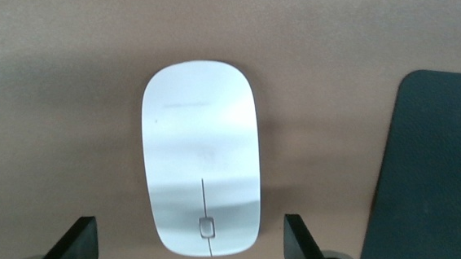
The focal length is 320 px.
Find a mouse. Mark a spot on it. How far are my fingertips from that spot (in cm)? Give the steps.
Where the fingertips would meet: pixel (192, 221), depth: about 16.4 cm
Mouse: pixel (203, 169), depth: about 15.9 cm
Forward = object depth - fingertip depth = 15.9 - 16.4 = -0.5 cm
Right of the fingertips: about 0.6 cm
Down from the fingertips: about -2.9 cm
Straight-line distance = sqrt(forward^2 + right^2 + down^2) = sqrt((-0.5)^2 + 0.6^2 + (-2.9)^2) = 3.0 cm
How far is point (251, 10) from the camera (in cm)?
16.1
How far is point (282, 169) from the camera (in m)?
0.180
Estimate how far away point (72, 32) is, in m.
0.164
